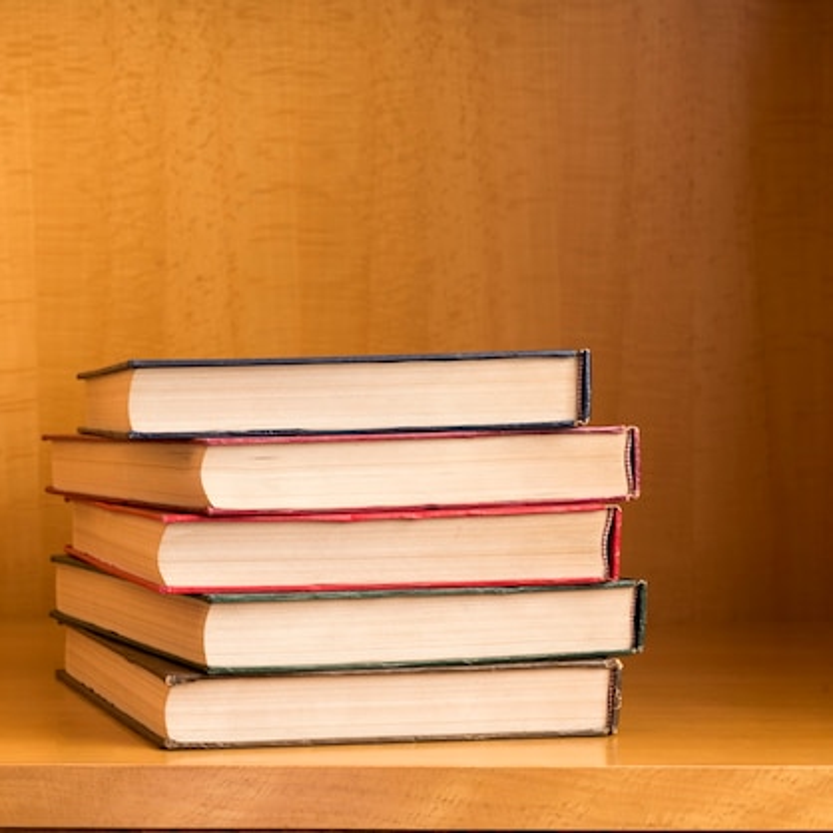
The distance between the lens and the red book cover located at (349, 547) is eight hundred twenty-seven millimetres.
